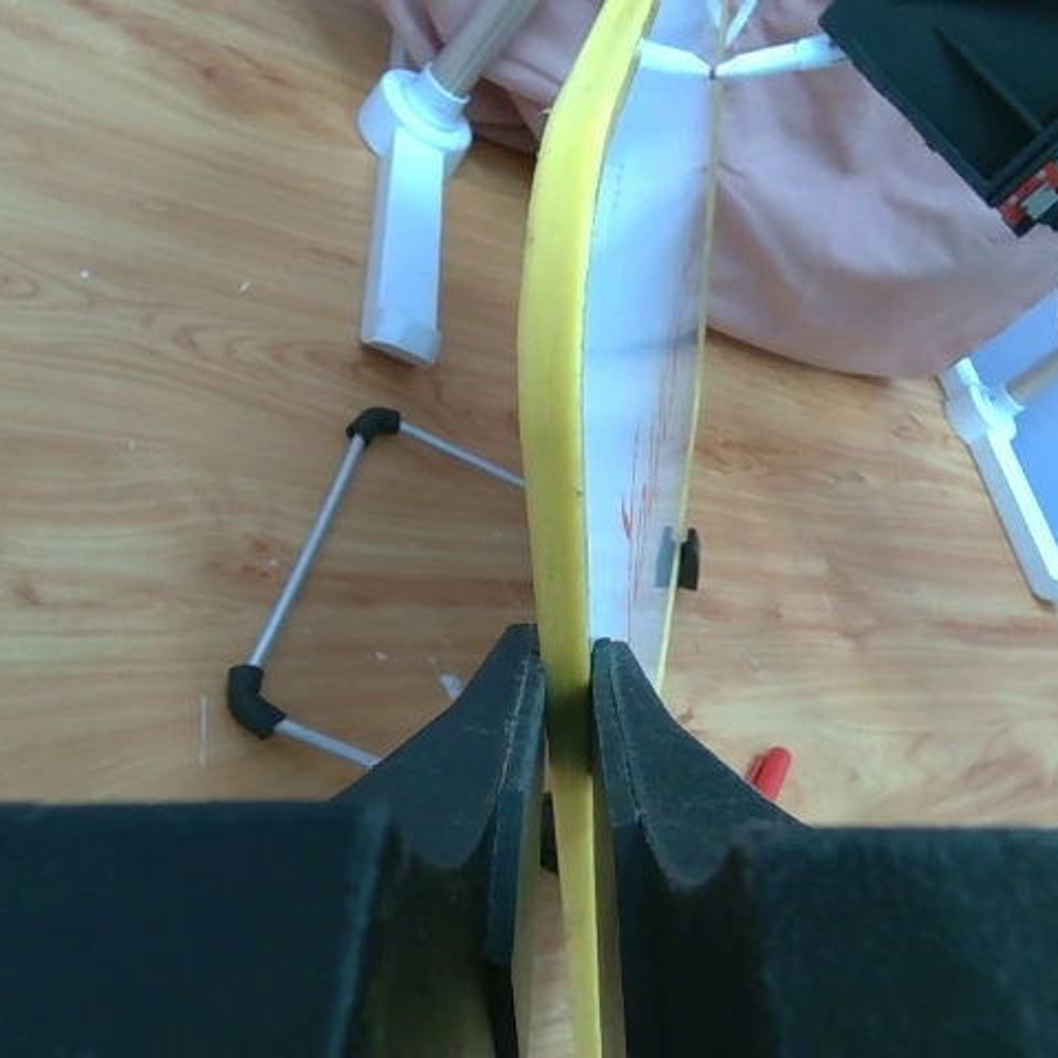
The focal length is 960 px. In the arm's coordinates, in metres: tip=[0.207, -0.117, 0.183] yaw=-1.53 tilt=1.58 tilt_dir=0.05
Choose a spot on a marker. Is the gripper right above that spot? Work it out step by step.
Marker: at (812, 54)
Going straight down, the gripper lands at: (217, 948)
Gap right in the picture ≈ 0.067 m
Gap up in the picture ≈ 0.245 m
Picture right, in the arm's axes = (cos(yaw), sin(yaw)) = (cos(-1.53), sin(-1.53)) = (0.041, -0.999)
Picture up, in the arm's axes = (-sin(yaw), cos(yaw)) = (0.999, 0.041)
Move = gap right × picture right + gap up × picture up = 0.067 × (0.041, -0.999) + 0.245 × (0.999, 0.041) = (0.248, -0.057) m
Target = tip + move = (0.207, -0.117) + (0.248, -0.057) = (0.455, -0.174) m
Length of the move = √(0.248² + (-0.057)²) = 0.254 m
Lined up (within 0.02 m)? 0.254 ≥ 0.02, so no
